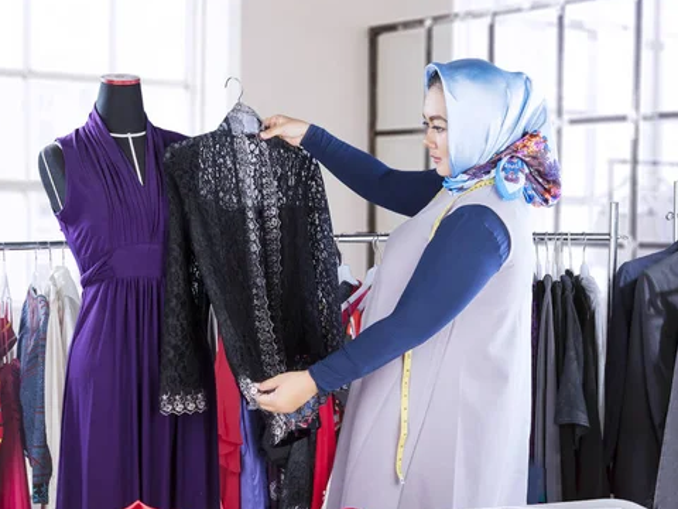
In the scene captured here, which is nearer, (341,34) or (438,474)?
(438,474)

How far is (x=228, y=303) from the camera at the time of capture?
84.9 inches

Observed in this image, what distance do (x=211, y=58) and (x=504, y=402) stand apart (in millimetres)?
3077

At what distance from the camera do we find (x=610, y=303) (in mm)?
2993

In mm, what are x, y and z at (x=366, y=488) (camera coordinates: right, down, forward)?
(56, 475, 2134)

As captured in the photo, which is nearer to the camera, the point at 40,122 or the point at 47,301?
the point at 47,301

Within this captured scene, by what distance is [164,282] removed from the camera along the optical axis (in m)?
2.19

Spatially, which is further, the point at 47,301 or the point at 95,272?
the point at 47,301

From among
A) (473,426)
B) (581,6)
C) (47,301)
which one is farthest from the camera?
(581,6)

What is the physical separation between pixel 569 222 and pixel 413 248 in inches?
98.5

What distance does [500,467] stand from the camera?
82.4 inches

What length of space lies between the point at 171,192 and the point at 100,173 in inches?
5.9

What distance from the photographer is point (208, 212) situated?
2.16 metres

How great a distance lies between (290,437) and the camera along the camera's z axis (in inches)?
91.6

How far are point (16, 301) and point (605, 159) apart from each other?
2464mm

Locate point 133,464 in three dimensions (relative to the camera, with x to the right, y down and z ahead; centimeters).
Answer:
(-42, 43, 218)

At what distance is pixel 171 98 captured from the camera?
4.79m

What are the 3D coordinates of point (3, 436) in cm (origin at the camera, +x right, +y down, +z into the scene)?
(-81, 44, 256)

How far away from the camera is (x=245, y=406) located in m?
2.54

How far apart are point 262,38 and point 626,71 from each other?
1611mm

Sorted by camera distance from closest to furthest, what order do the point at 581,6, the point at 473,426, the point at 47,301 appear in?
the point at 473,426, the point at 47,301, the point at 581,6

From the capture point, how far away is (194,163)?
217 centimetres

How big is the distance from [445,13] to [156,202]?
10.9 feet
